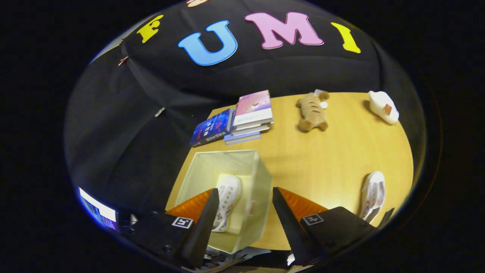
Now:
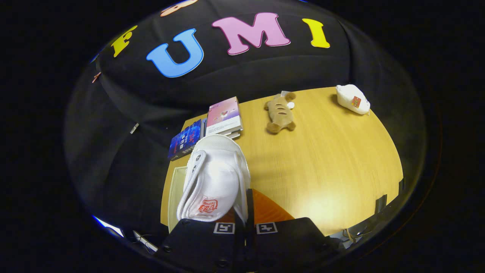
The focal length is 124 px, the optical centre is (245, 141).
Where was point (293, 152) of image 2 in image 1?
[322, 153]
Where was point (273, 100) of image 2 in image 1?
[306, 97]
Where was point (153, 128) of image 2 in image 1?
[178, 114]
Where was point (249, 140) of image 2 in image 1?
[278, 134]
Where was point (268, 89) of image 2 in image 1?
[300, 87]
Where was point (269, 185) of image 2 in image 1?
[292, 184]
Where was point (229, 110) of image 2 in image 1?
[261, 102]
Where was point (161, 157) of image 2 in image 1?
[183, 143]
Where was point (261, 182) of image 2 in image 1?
[285, 179]
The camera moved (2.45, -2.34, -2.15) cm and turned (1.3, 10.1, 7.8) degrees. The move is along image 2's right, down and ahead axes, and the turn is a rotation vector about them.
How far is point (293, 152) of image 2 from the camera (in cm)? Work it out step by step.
In image 1: (322, 153)
Lens distortion: too large to triangulate
Estimated depth ≈ 43.2 cm
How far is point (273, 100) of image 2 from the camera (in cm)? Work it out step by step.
In image 1: (306, 97)
Lens distortion: too large to triangulate
Estimated depth ≈ 55.9 cm
